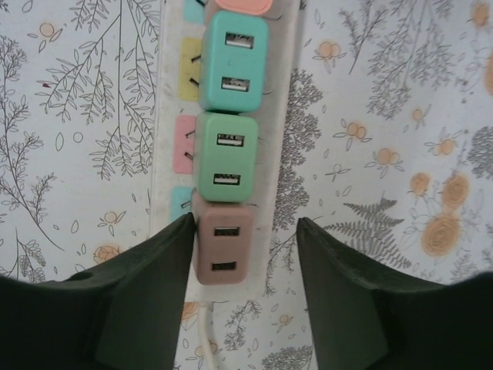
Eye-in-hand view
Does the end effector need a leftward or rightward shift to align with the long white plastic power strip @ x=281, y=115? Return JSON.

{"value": "right"}

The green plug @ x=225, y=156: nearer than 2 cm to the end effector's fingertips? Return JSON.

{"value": false}

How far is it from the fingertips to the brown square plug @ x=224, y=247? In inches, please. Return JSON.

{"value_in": 0.6}

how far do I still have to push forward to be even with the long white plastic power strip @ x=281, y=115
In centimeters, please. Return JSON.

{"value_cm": 7.0}

